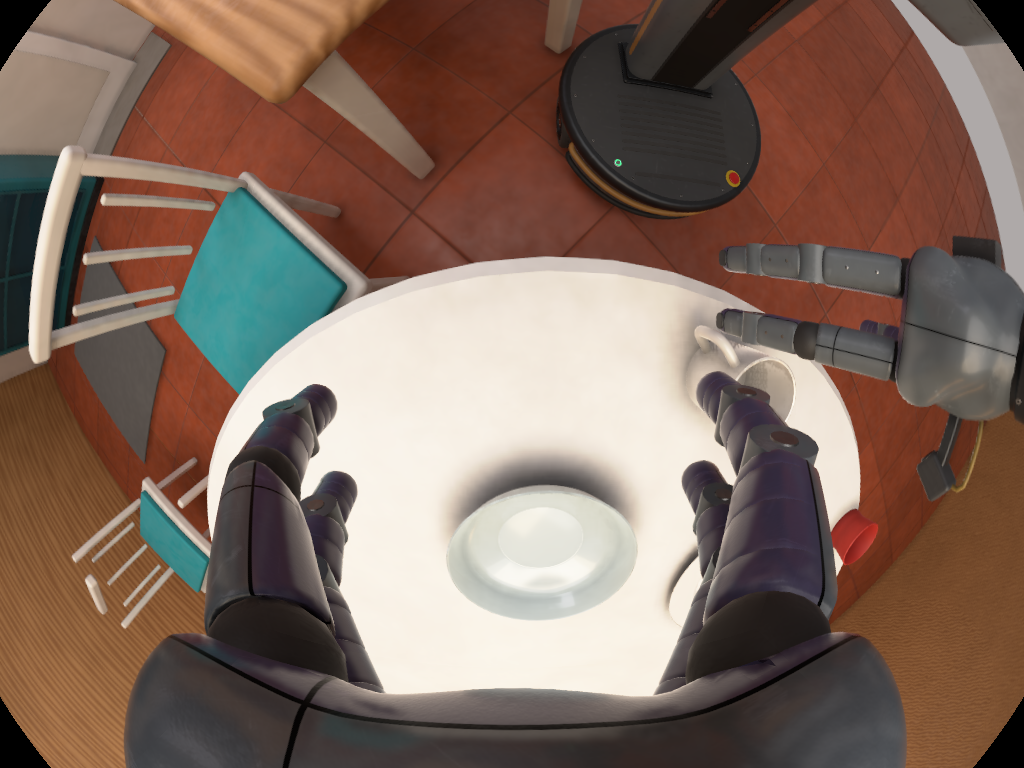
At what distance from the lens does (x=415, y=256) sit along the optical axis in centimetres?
106.5

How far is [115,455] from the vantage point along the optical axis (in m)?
1.404

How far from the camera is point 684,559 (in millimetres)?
463

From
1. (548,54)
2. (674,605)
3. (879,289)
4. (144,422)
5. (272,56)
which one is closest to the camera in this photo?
(879,289)

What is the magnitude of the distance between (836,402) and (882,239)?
152.9 centimetres

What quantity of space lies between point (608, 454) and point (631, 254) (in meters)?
0.852

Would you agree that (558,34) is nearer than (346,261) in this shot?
No

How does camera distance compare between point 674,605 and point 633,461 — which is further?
point 674,605

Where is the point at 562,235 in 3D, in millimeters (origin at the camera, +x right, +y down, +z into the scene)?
(155, -455, 1039)

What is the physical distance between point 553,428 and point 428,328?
17.3cm

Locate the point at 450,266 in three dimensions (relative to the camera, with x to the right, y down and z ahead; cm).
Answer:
(-19.1, -36.6, 107.4)

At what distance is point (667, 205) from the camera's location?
0.770 meters

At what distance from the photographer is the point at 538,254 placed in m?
1.059

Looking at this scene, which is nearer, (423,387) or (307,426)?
(307,426)

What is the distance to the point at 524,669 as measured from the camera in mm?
564

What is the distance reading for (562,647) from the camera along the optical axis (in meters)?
0.535

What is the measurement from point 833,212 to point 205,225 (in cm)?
256.8

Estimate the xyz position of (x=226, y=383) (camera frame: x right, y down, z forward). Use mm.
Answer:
(-1220, -2, 1211)

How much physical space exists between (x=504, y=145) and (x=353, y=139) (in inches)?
20.20

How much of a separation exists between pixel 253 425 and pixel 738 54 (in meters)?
1.139

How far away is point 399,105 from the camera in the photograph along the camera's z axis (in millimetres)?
901

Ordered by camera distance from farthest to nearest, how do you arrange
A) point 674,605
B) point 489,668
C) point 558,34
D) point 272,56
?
point 558,34
point 489,668
point 674,605
point 272,56

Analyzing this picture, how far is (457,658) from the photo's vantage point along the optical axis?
21.83 inches
